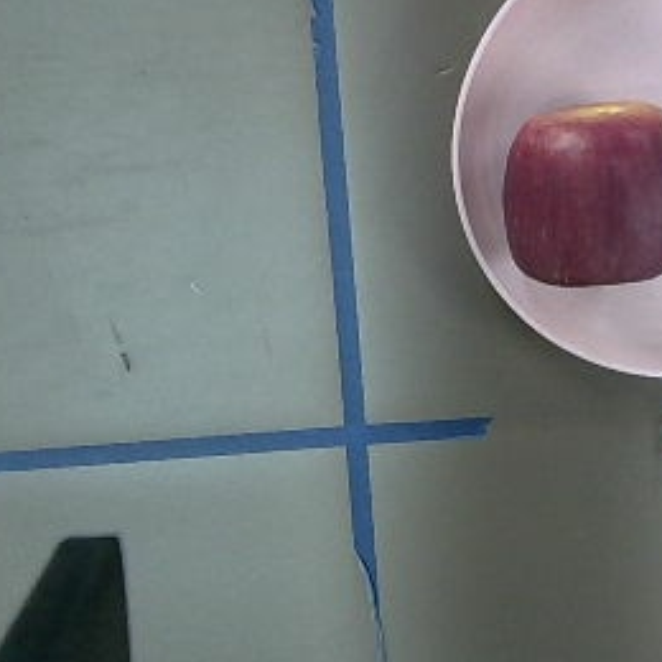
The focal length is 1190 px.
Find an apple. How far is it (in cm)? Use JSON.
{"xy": [597, 174], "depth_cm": 44.4}
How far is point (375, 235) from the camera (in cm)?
52.6
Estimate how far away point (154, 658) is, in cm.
57.8
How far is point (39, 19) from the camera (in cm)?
50.1
